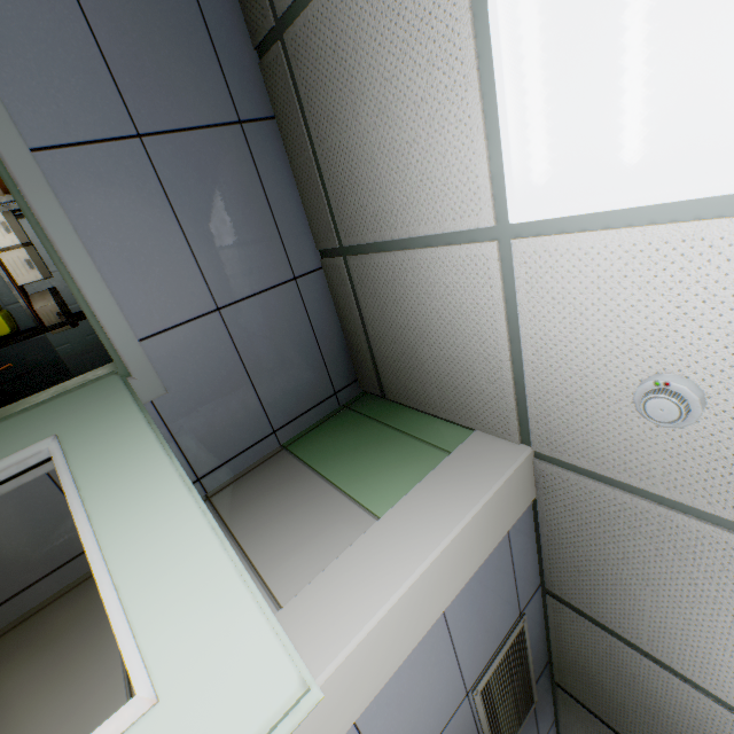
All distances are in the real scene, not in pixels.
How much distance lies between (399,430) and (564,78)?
165 centimetres

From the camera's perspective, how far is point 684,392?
107 centimetres

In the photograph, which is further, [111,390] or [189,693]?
[111,390]

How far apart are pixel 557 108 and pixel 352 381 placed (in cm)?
189

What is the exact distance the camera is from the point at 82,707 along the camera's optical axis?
1.22m

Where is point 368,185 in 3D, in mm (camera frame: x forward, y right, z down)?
(1684, 8, -834)

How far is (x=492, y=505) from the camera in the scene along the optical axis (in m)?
1.55

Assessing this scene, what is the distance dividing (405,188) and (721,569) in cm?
182

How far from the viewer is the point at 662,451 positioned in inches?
48.8

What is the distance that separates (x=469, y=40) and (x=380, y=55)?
1.27ft

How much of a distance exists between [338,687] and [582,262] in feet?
5.01

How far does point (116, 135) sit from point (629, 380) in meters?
2.22

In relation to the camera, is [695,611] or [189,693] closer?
[189,693]

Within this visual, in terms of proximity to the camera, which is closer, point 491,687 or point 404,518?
point 404,518

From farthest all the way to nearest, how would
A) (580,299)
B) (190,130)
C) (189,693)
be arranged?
(190,130), (580,299), (189,693)

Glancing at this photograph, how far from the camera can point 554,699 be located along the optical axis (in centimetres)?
265

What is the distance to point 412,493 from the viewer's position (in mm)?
1634

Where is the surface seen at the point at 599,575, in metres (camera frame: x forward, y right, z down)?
(1.73, 1.09, 0.98)

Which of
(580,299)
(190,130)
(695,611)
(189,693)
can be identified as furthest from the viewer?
(190,130)

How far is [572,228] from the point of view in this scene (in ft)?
3.75

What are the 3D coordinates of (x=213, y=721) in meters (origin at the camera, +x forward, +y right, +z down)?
(0.84, -0.35, 0.82)

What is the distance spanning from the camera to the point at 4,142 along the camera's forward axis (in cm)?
135

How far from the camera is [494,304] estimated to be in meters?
1.47
